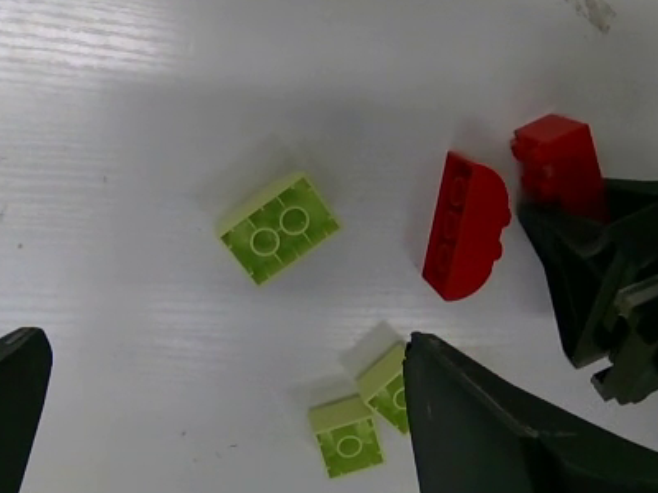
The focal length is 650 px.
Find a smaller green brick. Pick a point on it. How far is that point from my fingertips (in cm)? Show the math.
Where the fingertips would meet: pixel (215, 346), depth: about 14.9 cm
Smaller green brick: pixel (342, 424), depth: about 32.2 cm
Forward = object depth - fingertip depth = 32.2 - 14.9 = 17.3 cm
Right of the fingertips: about 5.6 cm
Down from the fingertips: about 5.9 cm
Distance = sqrt(forward^2 + right^2 + down^2) = sqrt(17.3^2 + 5.6^2 + 5.9^2) = 19.1 cm
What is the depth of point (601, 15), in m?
0.282
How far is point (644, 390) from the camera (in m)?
0.232
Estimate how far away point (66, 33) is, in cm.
26.9
